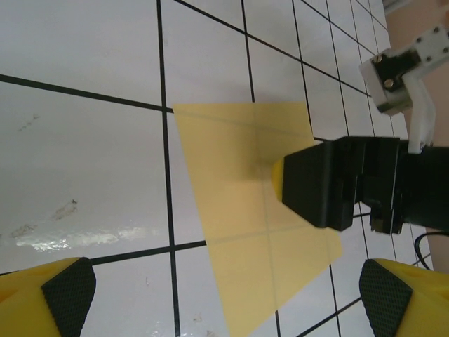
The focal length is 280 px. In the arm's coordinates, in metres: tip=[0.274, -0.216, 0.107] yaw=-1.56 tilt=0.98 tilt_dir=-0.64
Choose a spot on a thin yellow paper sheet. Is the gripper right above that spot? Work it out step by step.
Thin yellow paper sheet: pixel (267, 252)
Spot straight below the gripper: (116, 259)
Offset right in the picture: about 0.135 m
Offset up in the picture: about 0.002 m
Picture right, in the arm's axes = (cos(yaw), sin(yaw)) = (cos(-1.56), sin(-1.56)) = (0.011, -1.000)
Picture up, in the arm's axes = (-sin(yaw), cos(yaw)) = (1.000, 0.011)
Move = offset right * picture right + offset up * picture up = 0.135 * (0.011, -1.000) + 0.002 * (1.000, 0.011) = (0.003, -0.135) m
New position = tip + move = (0.274, -0.216) + (0.003, -0.135) = (0.277, -0.351) m
Distance to move = sqrt(0.003^2 + (-0.135)^2) = 0.135 m
Lined up (within 0.02 m)? 0.135 >= 0.02, so no
